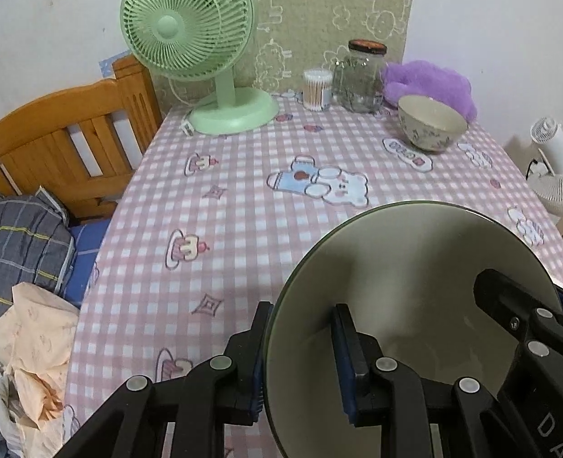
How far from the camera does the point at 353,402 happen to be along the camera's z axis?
0.067 metres

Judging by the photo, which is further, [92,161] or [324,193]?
[92,161]

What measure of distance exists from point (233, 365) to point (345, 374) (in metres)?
0.034

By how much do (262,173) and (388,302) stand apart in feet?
0.958

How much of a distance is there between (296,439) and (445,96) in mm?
610

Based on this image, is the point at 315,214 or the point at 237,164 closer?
the point at 315,214

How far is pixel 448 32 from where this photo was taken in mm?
421

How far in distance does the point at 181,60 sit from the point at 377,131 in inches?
13.57

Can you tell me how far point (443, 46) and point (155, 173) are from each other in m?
0.645

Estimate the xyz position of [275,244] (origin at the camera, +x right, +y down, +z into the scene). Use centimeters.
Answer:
(-0.7, 1.7, 30.7)

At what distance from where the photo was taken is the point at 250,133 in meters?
0.455

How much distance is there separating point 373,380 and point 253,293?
0.207 m

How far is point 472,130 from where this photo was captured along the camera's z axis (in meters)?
0.482

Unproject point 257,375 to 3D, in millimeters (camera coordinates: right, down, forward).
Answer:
(-8, 44, 76)

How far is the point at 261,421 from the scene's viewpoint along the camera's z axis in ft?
0.632

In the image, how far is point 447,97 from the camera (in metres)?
0.455

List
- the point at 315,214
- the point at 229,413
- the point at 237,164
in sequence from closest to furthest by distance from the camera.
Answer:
1. the point at 229,413
2. the point at 315,214
3. the point at 237,164

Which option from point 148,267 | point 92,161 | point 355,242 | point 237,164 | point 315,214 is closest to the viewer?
point 355,242

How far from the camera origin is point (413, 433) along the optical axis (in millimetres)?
46

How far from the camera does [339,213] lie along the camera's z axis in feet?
1.089

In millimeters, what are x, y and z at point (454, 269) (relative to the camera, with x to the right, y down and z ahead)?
(83, 19, 116)

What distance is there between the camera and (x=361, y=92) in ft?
1.523

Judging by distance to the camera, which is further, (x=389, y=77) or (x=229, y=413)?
(x=389, y=77)
